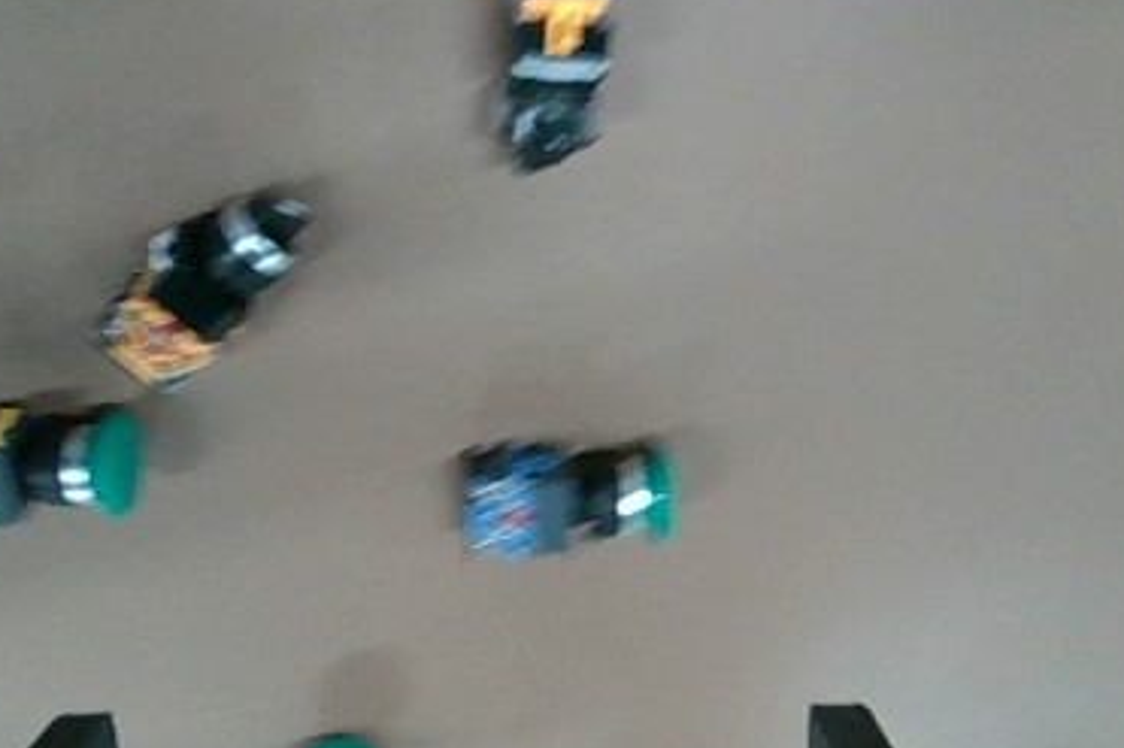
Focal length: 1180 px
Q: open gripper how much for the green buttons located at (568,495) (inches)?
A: Best guess: 1.5 inches.
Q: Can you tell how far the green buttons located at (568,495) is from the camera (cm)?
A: Looks like 43.4 centimetres.
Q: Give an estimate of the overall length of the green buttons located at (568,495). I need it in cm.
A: Approximately 8.1 centimetres.
